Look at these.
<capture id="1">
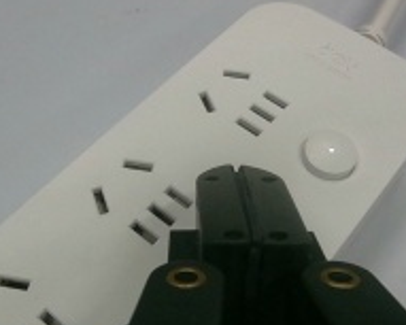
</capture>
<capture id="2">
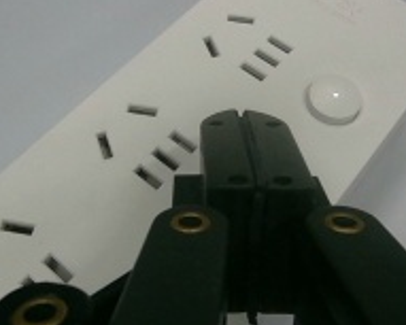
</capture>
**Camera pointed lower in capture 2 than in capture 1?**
Yes.

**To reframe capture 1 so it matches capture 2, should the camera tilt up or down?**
Down.

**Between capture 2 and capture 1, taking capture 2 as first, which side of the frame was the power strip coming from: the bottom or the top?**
The top.

